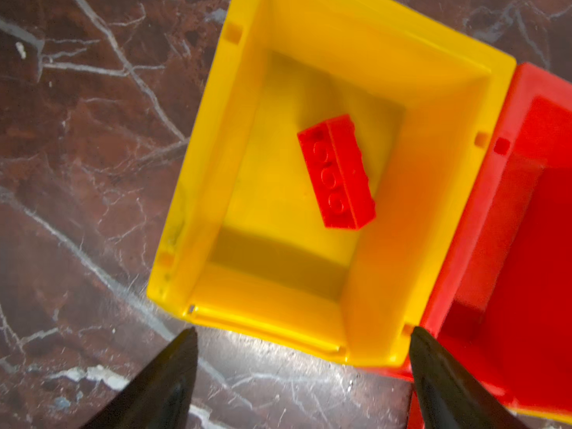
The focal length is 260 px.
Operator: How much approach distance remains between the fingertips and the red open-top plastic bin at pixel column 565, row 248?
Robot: Roughly 8.1 centimeters ahead of the tips.
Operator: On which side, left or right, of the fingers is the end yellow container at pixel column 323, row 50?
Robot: Right for the end yellow container at pixel column 323, row 50.
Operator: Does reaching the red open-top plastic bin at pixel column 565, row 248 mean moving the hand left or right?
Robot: Easy: right.
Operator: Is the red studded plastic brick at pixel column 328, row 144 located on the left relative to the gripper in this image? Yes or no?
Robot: No
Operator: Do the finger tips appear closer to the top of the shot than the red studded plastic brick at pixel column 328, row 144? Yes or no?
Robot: No.
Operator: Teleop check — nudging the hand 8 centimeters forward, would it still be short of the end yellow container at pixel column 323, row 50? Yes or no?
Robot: Yes
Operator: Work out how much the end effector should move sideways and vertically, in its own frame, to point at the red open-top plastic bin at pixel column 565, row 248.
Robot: Move the gripper 18.2 centimeters right and 2.3 centimeters down.
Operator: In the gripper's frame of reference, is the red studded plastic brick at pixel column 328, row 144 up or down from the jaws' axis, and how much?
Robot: Shift 4.1 centimeters up.
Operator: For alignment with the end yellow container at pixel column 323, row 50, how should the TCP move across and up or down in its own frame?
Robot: The sideways and vertical offset from the gripper's axis to the end yellow container at pixel column 323, row 50 is 1.4 centimeters right and 8.9 centimeters up.
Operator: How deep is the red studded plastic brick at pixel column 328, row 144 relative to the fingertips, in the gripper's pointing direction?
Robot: Around 9.4 centimeters to go.
